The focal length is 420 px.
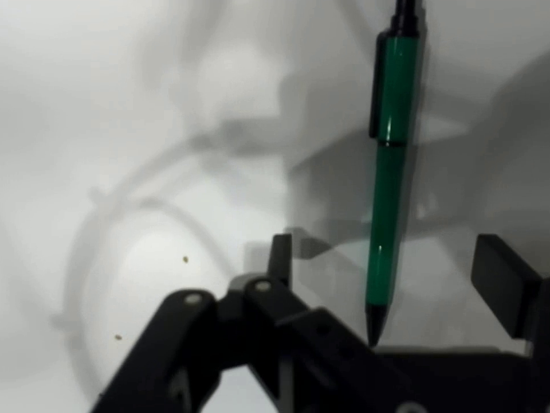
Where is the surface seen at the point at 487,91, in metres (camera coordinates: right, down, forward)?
(0.078, -0.042, 0.149)

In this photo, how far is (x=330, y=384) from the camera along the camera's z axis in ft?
0.263

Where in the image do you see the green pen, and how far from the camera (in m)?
[387, 189], 0.149 m

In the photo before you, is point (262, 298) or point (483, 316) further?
point (483, 316)

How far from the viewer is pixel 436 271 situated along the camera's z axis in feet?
0.557

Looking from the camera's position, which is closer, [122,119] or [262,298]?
[262,298]

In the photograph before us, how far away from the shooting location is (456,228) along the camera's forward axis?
6.45 inches

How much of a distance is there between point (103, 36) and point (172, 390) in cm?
12.9

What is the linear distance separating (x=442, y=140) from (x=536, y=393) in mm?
104

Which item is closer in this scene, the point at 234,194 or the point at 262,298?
the point at 262,298

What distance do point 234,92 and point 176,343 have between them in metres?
0.095

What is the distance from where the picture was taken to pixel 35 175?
6.83 inches

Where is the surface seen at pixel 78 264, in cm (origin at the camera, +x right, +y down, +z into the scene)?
(-8.1, 2.4, 18.2)

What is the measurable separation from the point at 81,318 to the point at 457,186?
16.7 cm

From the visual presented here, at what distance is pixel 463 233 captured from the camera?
0.538 ft

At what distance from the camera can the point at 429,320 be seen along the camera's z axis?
176mm

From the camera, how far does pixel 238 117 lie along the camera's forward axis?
16.0 cm

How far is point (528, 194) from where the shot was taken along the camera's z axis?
0.157 m
